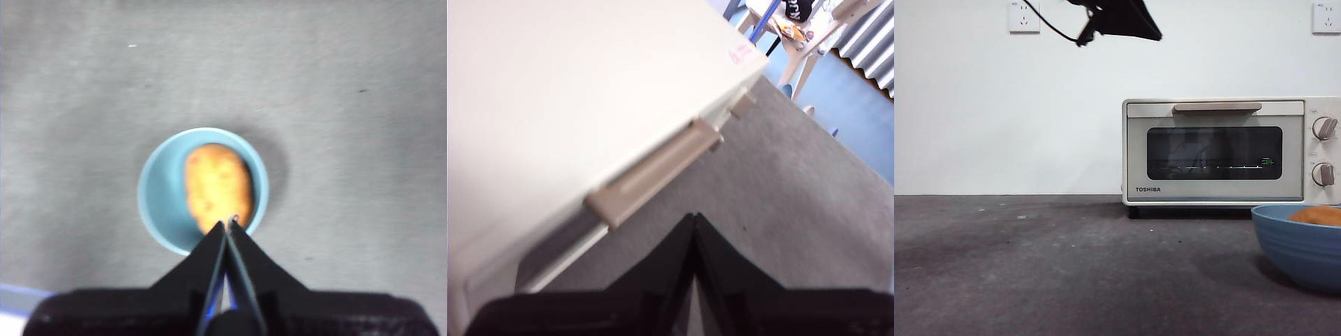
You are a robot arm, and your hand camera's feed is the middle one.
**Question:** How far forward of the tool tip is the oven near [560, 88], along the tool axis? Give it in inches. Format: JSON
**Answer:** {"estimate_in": 5.4}

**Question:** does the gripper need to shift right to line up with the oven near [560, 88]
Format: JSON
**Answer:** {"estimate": false}

